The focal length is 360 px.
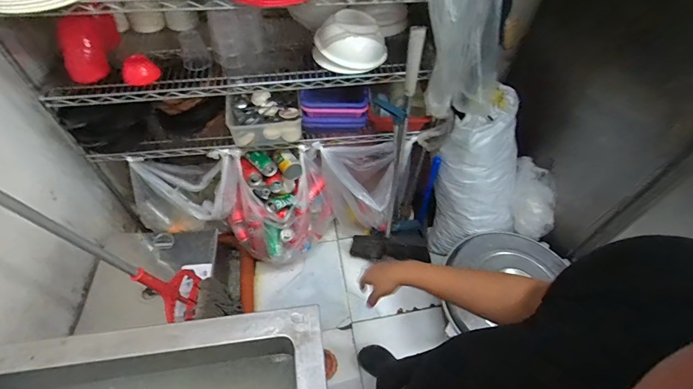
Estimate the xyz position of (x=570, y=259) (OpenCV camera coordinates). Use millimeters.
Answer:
(829, 241, 1328)

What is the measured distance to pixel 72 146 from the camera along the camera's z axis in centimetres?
111.5

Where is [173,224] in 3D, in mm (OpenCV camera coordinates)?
(-665, 115, 1381)

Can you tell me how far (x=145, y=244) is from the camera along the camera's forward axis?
1.479 metres

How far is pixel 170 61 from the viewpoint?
1119 millimetres

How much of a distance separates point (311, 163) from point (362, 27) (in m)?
0.496

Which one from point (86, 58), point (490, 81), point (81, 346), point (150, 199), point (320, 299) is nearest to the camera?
point (81, 346)

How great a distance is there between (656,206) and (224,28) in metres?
1.344

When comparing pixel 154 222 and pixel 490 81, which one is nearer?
pixel 490 81

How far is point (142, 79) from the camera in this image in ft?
3.333

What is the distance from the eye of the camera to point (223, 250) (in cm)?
151.2

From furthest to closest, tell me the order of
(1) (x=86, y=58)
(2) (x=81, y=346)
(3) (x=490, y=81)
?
(1) (x=86, y=58)
(3) (x=490, y=81)
(2) (x=81, y=346)

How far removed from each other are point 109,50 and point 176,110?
275 millimetres

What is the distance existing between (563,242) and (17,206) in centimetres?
161.5

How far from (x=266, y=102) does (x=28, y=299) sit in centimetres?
87.7

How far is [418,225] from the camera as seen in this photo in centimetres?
159.2

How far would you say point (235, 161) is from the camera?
1.223m

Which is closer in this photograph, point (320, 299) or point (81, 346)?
point (81, 346)

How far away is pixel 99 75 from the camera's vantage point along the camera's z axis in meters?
1.029

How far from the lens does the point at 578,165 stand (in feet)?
4.332

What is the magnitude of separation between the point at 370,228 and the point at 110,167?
1.076 m

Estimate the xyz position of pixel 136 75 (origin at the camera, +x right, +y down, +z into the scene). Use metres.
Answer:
(-0.590, -0.336, 1.008)

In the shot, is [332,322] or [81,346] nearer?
[81,346]
